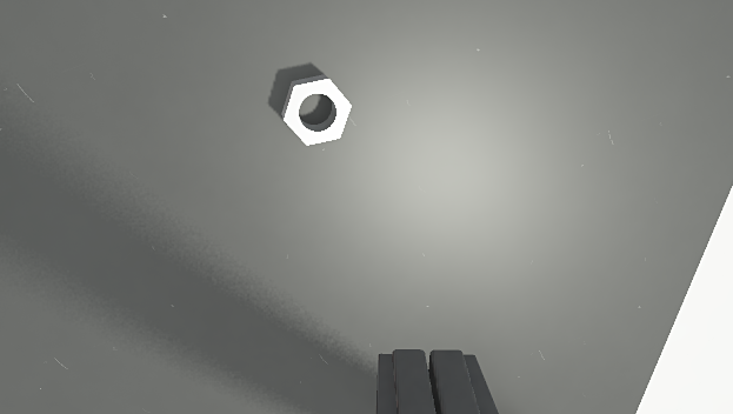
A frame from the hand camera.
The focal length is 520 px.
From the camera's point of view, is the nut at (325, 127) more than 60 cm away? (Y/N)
N
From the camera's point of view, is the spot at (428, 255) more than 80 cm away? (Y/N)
N
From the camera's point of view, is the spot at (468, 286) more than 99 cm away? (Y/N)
N
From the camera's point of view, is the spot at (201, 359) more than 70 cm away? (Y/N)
N
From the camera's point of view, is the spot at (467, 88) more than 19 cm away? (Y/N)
Y
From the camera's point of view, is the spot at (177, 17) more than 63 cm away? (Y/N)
N
